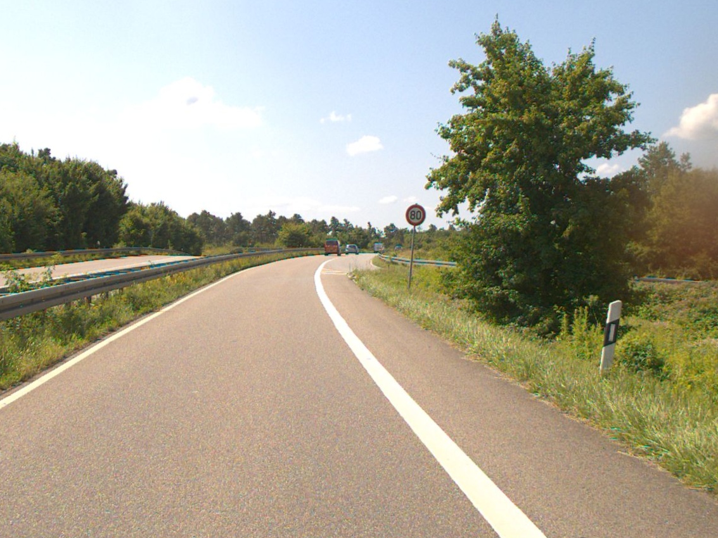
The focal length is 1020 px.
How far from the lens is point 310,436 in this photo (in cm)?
816

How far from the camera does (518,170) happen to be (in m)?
21.0

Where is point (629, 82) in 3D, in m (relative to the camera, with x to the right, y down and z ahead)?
(5.95, -3.93, 23.04)

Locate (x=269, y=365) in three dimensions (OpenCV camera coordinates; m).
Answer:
(-1.11, 1.15, 12.74)

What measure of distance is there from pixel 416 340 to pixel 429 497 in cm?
1023

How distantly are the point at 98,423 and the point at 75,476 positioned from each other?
6.56 ft

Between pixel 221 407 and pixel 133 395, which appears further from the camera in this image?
pixel 133 395

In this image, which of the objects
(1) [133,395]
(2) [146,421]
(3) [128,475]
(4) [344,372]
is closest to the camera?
(3) [128,475]

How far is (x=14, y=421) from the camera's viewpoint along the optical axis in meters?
8.43

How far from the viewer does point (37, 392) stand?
10084 millimetres

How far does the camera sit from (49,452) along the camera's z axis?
722 centimetres

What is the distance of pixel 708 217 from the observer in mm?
64668

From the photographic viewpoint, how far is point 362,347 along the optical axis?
604 inches

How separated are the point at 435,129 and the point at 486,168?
2.13m

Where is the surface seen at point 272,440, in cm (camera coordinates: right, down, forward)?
(-67, 127, 797)

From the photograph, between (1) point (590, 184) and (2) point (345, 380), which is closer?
(2) point (345, 380)

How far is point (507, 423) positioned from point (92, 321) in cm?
945

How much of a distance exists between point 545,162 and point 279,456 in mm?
14060

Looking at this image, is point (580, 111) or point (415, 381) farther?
point (580, 111)

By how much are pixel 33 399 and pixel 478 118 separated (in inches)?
636

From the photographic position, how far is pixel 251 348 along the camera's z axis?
48.5 ft

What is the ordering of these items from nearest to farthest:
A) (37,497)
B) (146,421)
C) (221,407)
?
(37,497) < (146,421) < (221,407)

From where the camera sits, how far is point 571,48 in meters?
24.0
